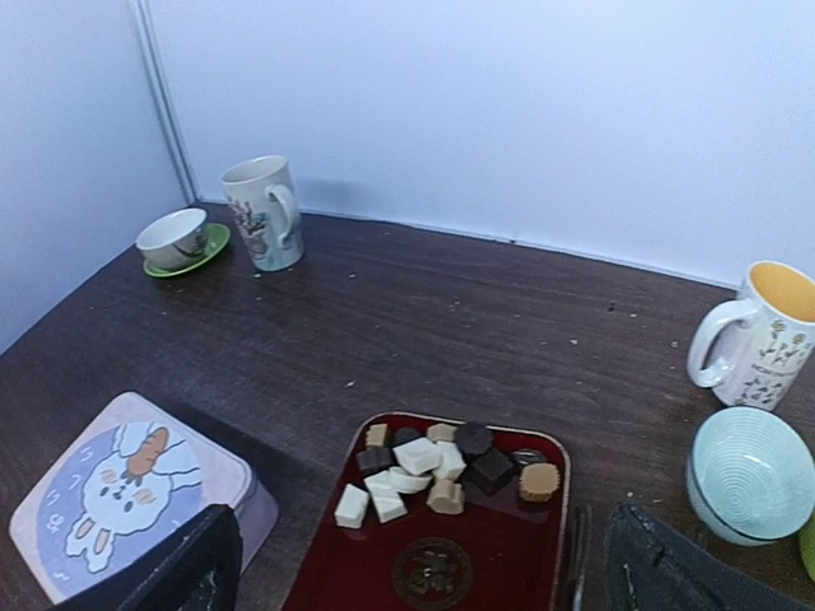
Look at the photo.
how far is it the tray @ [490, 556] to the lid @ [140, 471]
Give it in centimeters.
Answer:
26.2 centimeters
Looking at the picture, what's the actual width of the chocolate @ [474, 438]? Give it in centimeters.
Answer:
2.8 centimeters
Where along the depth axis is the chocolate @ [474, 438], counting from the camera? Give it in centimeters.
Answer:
31.3 centimeters
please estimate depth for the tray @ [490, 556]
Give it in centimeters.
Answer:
25.9 centimeters
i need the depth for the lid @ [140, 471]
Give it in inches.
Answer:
10.3 inches
